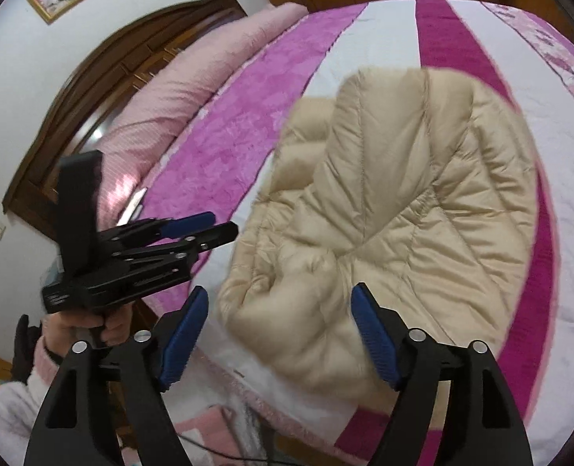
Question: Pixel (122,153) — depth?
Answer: 0.590 m.

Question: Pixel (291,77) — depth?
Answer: 0.570 m.

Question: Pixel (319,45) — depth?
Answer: 0.626 m.

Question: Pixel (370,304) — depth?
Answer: 0.093 m.

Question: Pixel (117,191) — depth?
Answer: 0.590 m.

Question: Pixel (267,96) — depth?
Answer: 0.571 m.

